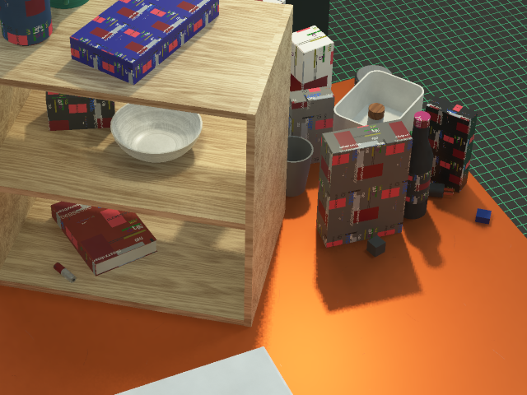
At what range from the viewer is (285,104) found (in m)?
2.436

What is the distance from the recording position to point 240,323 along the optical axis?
2436mm

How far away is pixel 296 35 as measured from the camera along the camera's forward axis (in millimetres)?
2762

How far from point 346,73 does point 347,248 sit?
1.929 metres

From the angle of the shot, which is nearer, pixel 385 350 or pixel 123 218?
pixel 385 350

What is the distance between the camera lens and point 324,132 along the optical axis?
272.7cm

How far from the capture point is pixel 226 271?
2.520 meters

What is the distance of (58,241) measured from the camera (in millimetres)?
2571

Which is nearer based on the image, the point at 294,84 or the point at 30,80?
the point at 30,80

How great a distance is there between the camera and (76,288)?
2.480 metres

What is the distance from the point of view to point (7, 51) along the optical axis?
87.75 inches

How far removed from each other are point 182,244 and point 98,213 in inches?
6.73

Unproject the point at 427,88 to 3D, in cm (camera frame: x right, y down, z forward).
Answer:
(52.8, -35.1, 439.8)

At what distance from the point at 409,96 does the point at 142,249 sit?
698 mm

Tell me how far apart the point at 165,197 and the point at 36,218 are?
403 mm

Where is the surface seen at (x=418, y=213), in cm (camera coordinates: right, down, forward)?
(30.0, 3.1, 264.9)

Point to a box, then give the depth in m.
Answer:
(450, 141), 2.650 m

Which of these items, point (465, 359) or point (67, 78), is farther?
point (465, 359)
